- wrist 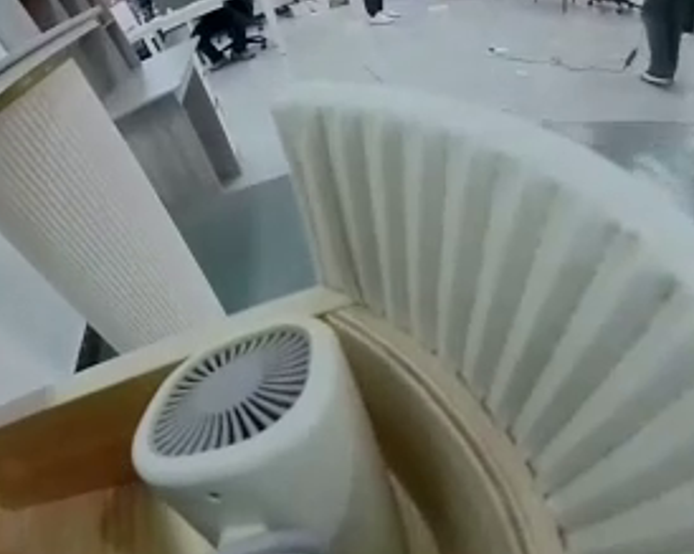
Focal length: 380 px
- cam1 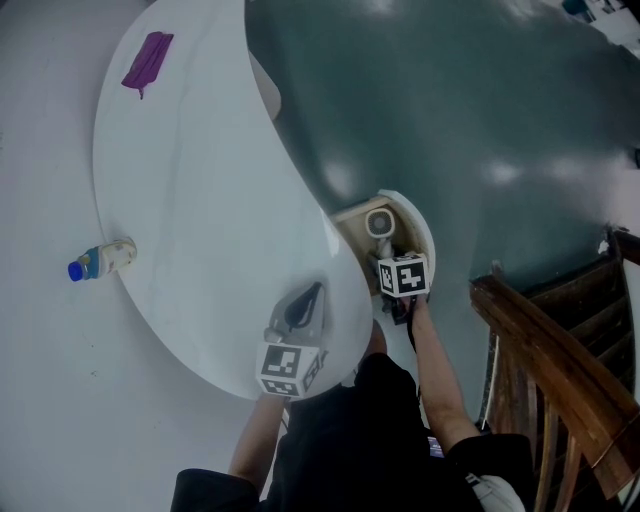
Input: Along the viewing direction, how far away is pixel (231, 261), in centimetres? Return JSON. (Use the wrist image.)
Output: {"value_cm": 130.4}
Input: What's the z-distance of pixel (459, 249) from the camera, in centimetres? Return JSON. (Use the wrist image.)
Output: {"value_cm": 9.3}
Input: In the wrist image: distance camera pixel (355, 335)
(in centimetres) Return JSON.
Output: {"value_cm": 13.2}
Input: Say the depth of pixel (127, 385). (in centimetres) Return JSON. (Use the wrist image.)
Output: {"value_cm": 13.6}
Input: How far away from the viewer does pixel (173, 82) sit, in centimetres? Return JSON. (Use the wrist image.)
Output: {"value_cm": 135.7}
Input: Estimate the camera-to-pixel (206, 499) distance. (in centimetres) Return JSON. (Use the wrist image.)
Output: {"value_cm": 7.4}
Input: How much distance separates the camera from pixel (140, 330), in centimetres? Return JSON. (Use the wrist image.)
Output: {"value_cm": 71.1}
